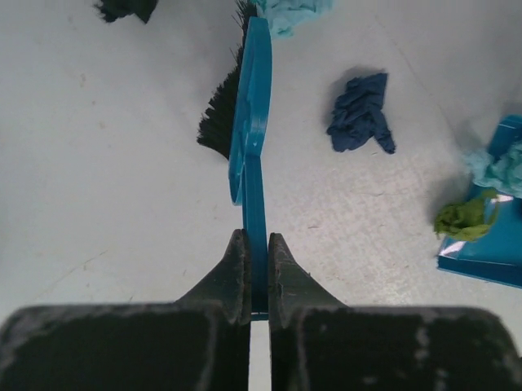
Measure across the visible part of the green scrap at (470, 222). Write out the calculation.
Physical size ≈ 2.9 cm
Edge pixels: (462, 202), (476, 238)
Size in the image = √((476 - 462)² + (238 - 202)²) = 39 px
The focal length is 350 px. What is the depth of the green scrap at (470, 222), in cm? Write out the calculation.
Depth = focal length · physical size / size in the image = 350 · 2.9 / 39 = 26.0 cm
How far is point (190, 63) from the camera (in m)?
0.217
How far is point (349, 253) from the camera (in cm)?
28.5
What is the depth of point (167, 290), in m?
0.305
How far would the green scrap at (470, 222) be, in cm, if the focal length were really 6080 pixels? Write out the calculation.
Depth = focal length · physical size / size in the image = 6080 · 2.9 / 39 = 452.1 cm
